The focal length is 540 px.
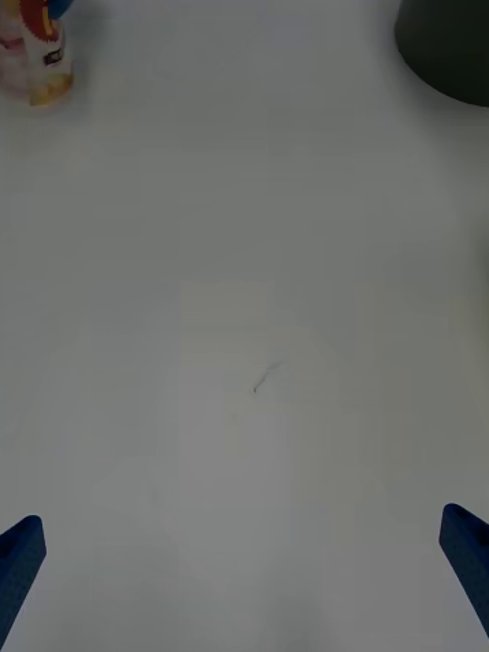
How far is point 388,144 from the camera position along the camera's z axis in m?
0.473

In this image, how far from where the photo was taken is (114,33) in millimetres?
487

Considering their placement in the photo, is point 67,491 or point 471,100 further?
point 471,100

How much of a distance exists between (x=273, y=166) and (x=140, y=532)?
295mm

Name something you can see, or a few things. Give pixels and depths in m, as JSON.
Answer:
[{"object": "bottle", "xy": [19, 28], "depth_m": 0.379}]

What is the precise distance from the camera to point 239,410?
34.4cm

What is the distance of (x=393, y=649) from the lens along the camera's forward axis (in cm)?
28.6

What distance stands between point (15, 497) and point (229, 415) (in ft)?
0.443

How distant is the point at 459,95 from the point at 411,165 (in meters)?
0.100

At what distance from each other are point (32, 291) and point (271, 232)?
6.95 inches

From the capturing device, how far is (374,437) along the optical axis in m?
0.346

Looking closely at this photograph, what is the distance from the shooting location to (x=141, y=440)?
0.327 m

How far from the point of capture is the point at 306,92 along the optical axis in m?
0.485

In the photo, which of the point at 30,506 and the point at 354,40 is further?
the point at 354,40

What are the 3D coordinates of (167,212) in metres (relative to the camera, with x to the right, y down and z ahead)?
(-0.057, -0.083, 0.407)

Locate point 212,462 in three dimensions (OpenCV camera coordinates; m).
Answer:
(-0.019, 0.084, 0.326)

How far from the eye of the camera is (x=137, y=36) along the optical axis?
48.9 centimetres

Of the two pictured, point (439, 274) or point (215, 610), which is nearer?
point (215, 610)
